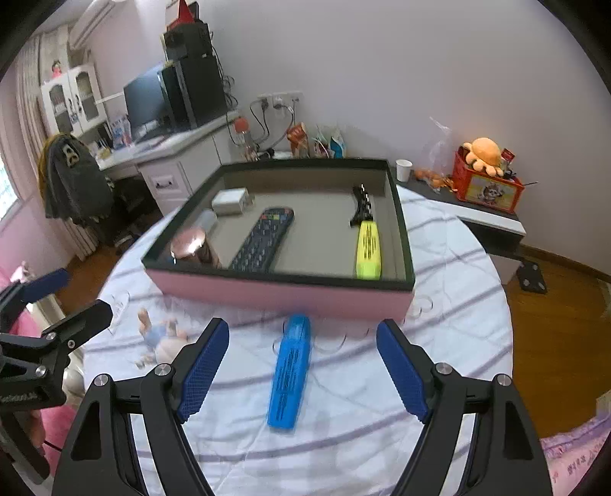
<question>Which one is more distant from the lens: the surface at (380, 219) or the pink box @ (283, 296)?</question>
<answer>The surface at (380, 219) is the farther one.</answer>
<question>Which one is more distant from the lens: the surface at (181, 86) or the surface at (311, 413)?</question>
<answer>The surface at (181, 86) is the farther one.</answer>
<question>Which one is more distant from the lens: the surface at (239, 103) or the surface at (314, 374)?</question>
<answer>The surface at (239, 103) is the farther one.</answer>
<question>Which one is more distant from the lens: the surface at (327, 75) or the surface at (251, 311)?</question>
<answer>The surface at (327, 75) is the farther one.</answer>
<question>Calculate the distance from the pink box @ (283, 296) to the surface at (251, 311). (in centimeters) A rough figure will do.</question>
<answer>Close to 5 centimetres.</answer>
<question>Estimate how far the surface at (239, 103) lies from the surface at (327, 75) in the physical scene. (in centimeters) A rough figure will do.</question>
<answer>About 52 centimetres apart.</answer>
